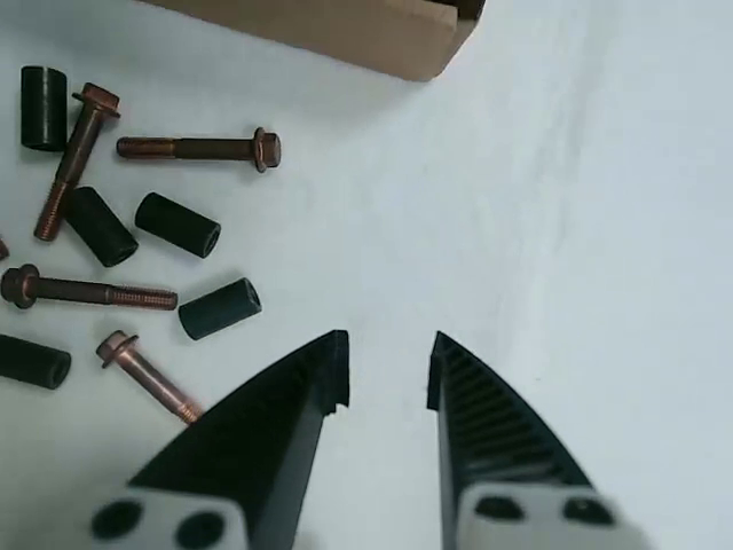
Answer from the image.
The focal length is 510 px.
What is the distance between the camera and the surface at x=477, y=495?
(A) 17.9 centimeters
(B) 11.9 centimeters
(C) 8.0 centimeters
(C)
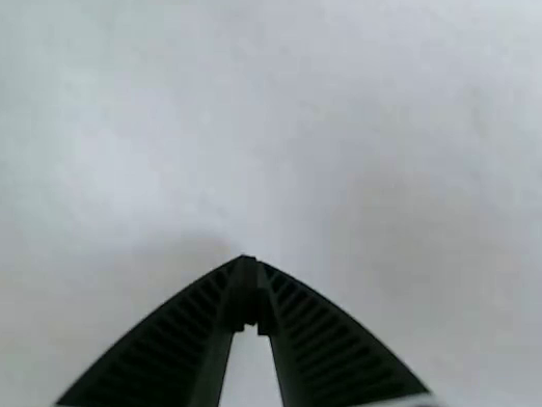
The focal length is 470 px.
What is the distance between the camera and the surface at x=136, y=208?
(A) 31.5 centimeters
(B) 3.0 centimeters
(C) 6.5 centimeters
(D) 14.3 centimeters
(D)
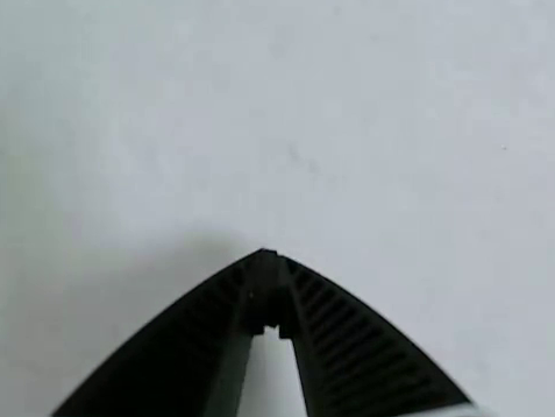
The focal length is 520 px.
What is the distance between the camera and the surface at x=66, y=148?
(A) 7.7 centimeters
(B) 3.8 centimeters
(C) 15.8 centimeters
(D) 32.3 centimeters
(C)
